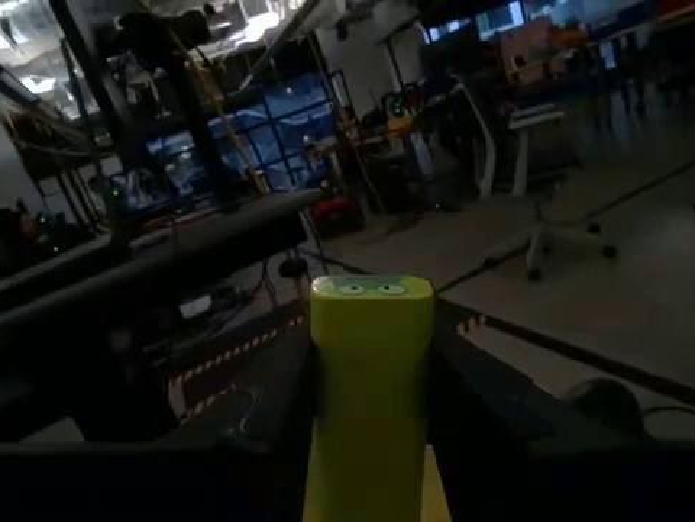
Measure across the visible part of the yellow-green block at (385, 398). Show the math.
True size ≈ 2.1 cm
Edges: (321, 398), (424, 399)
Size in pixels = √((424 - 321)² + (399 - 398)²) = 103 px
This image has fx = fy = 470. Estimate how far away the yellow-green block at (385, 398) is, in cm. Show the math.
Distance = focal length · true size / size in pixels = 470 · 2.1 / 103 = 9.6 cm
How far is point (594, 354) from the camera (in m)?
1.681
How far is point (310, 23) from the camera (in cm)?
511.5
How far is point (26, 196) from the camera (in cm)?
457.5
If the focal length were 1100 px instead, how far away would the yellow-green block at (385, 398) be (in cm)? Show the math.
Distance = focal length · true size / size in pixels = 1100 · 2.1 / 103 = 22.4 cm
